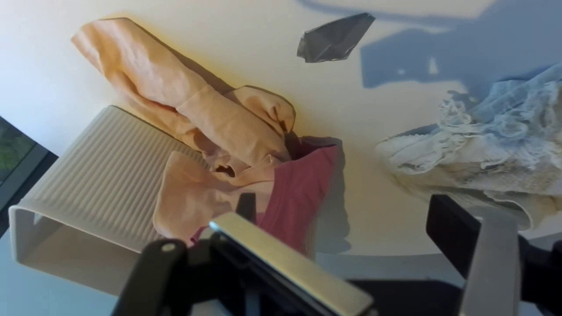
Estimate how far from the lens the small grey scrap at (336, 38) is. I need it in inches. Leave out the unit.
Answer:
11.3
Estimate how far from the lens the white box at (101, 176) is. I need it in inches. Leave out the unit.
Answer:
14.4
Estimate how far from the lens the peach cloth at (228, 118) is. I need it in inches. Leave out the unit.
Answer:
12.9
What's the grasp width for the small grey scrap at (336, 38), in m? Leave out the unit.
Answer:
0.037
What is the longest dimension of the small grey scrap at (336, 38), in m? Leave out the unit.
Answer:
0.066
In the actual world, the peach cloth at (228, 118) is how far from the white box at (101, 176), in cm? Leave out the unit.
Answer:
16.7
